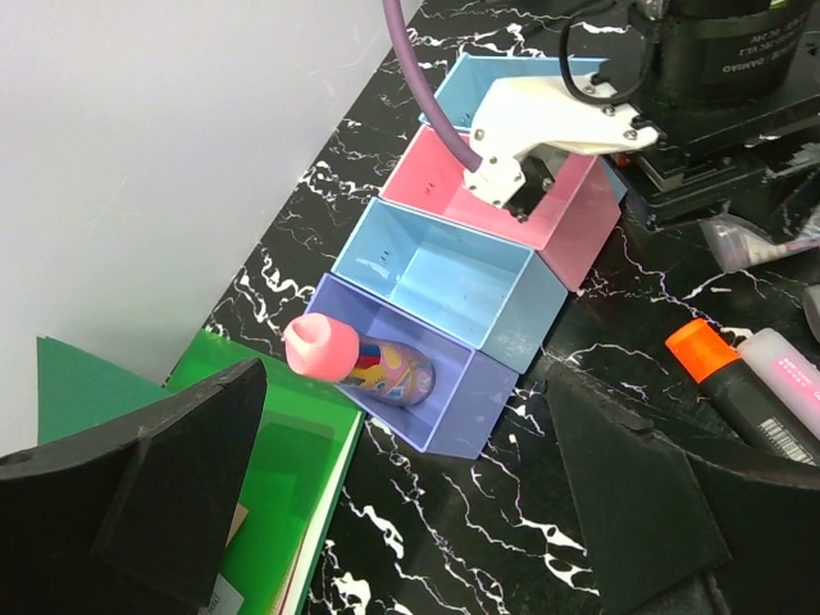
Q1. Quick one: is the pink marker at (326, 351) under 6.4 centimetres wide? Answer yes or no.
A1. Yes

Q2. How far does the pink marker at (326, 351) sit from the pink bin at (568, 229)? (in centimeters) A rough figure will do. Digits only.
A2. 18

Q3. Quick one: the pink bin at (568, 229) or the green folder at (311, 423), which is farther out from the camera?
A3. green folder

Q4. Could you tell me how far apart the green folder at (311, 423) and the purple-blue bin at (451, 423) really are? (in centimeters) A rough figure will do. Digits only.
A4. 19

